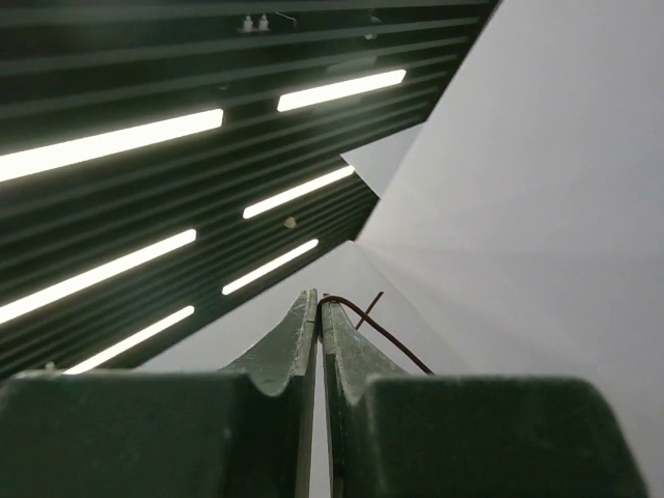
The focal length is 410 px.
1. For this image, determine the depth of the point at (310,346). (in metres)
0.10 meters
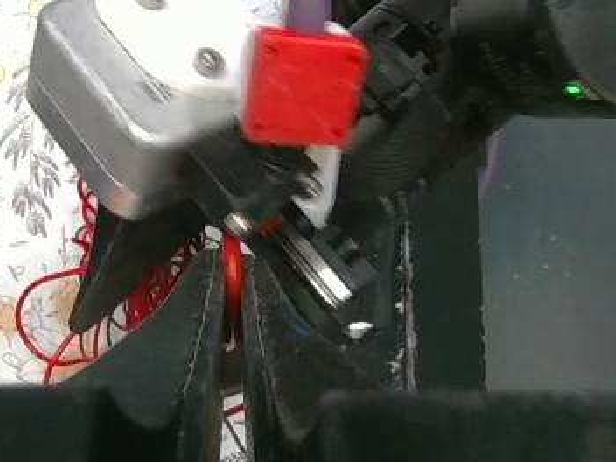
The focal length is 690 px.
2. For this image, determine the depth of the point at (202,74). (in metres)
0.12 meters
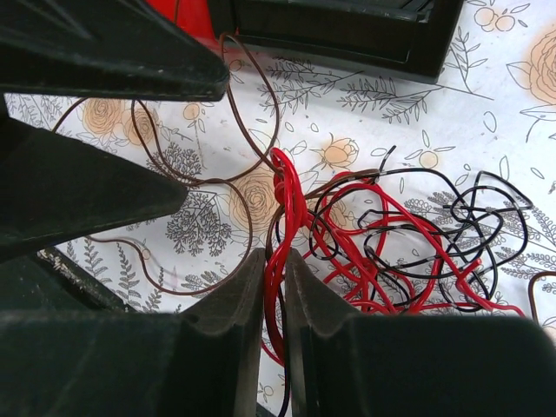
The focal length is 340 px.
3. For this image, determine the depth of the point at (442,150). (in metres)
0.17 meters
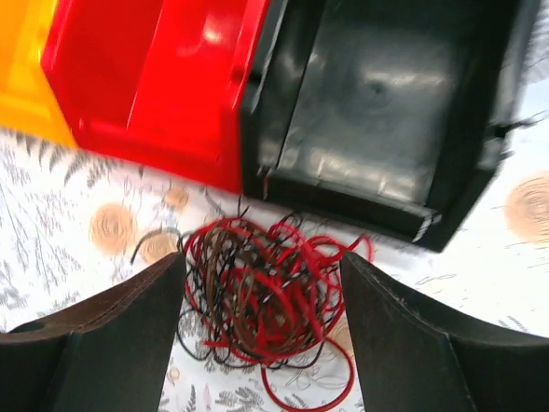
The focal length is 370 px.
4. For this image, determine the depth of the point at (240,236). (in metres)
0.22 meters
